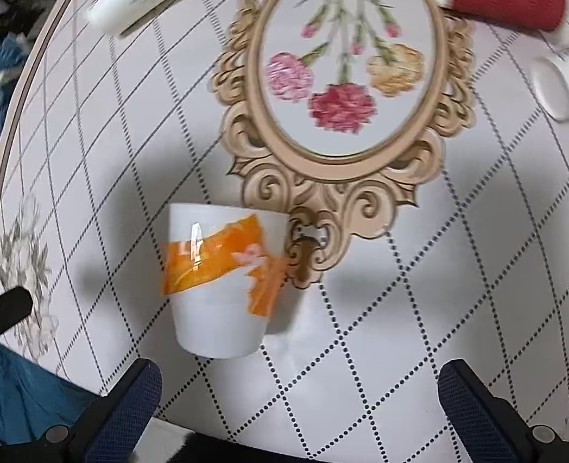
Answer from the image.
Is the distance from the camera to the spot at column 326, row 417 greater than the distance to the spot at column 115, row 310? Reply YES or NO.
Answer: NO.
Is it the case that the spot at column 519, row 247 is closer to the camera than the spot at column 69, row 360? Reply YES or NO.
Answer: YES.
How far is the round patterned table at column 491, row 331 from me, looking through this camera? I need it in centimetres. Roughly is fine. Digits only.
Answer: 21
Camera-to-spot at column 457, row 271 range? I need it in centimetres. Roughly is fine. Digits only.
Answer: 22
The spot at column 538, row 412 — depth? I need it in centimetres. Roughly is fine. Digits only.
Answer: 20
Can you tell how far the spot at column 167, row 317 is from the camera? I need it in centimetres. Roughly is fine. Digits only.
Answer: 27
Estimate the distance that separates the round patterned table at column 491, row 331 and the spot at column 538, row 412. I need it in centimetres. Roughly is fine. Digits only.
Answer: 10
